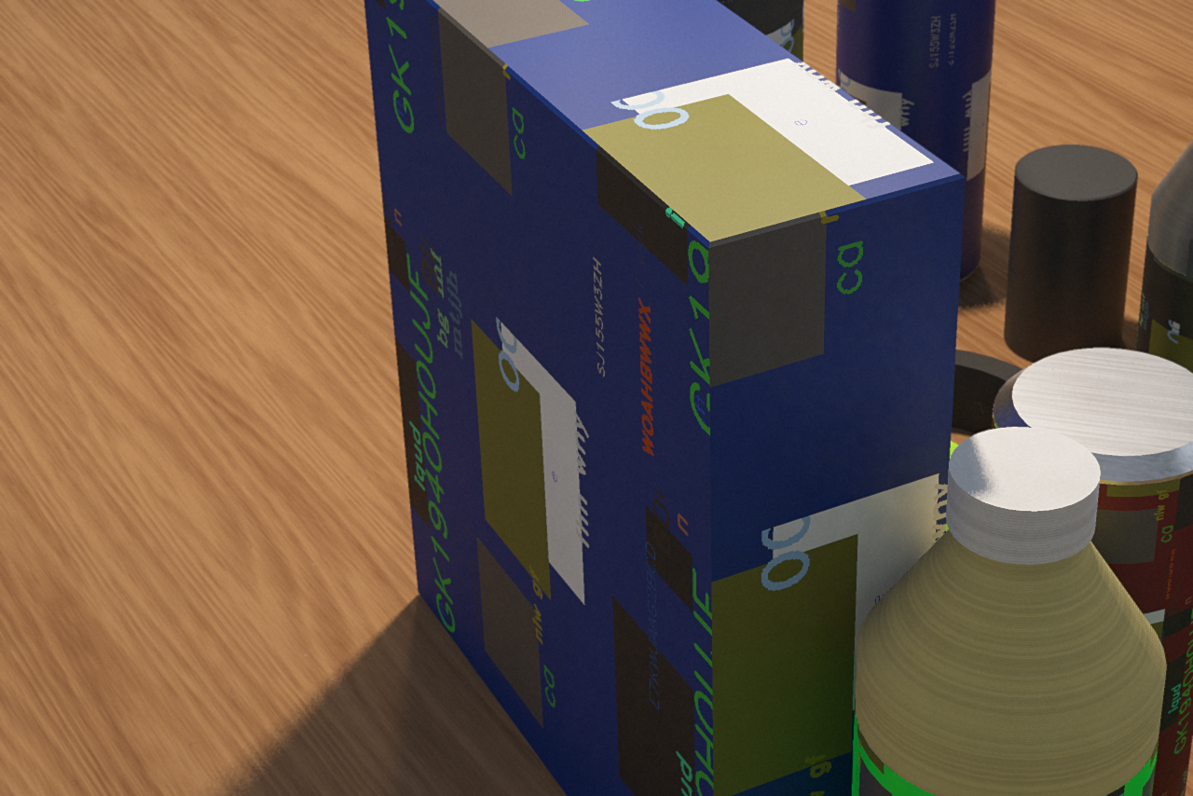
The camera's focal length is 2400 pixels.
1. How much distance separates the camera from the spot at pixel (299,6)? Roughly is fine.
Roughly 1084 millimeters
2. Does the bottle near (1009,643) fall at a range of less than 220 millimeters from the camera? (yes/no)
No
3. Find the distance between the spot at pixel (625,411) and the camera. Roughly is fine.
Roughly 522 millimeters
